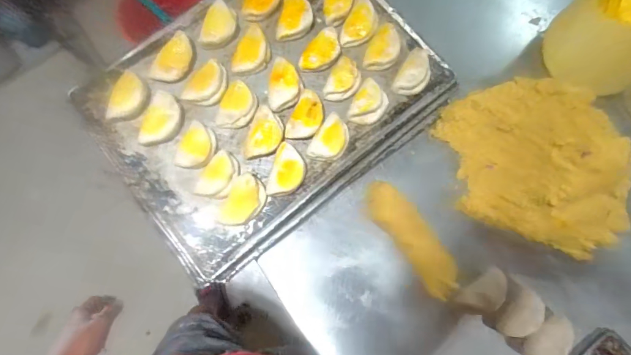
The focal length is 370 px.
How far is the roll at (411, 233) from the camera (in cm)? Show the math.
Edges: (370, 183), (455, 292)
Real span ≈ 19.1 cm
Span in pixels = √((455 - 370)² + (292 - 183)²) = 138 px
Depth = focal length × real span / span in pixels = 370 × 19.1 / 138 = 51.2 cm
